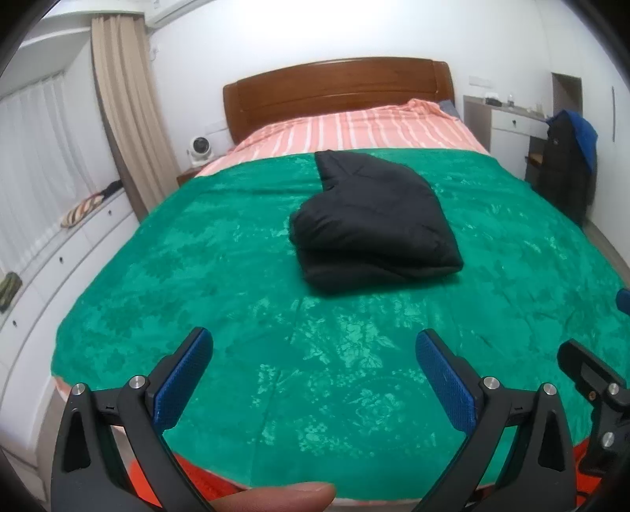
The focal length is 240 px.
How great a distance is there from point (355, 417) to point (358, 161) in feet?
1.587

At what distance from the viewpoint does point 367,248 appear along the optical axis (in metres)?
0.378

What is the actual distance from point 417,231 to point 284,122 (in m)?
1.670

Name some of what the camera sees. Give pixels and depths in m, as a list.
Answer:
- black padded jacket (374,220): 0.378 m
- green bedspread (197,252): 0.634 m

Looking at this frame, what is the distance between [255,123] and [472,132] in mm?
1827

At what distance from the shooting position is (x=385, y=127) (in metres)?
1.360

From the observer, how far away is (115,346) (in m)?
0.402

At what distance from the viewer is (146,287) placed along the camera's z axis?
55.3cm

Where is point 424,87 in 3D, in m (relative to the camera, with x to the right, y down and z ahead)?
(0.864, -1.387, 1.406)

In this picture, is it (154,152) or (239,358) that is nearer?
(239,358)

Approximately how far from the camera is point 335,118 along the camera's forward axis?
147.6 centimetres

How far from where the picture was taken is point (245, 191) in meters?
0.895

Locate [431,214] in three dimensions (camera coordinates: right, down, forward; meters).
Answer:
(0.214, -0.091, 0.406)

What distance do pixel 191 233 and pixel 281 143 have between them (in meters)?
0.955

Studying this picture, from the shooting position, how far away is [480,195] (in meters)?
0.628

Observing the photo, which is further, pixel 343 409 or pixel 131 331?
pixel 131 331

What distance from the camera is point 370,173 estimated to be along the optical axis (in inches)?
18.66
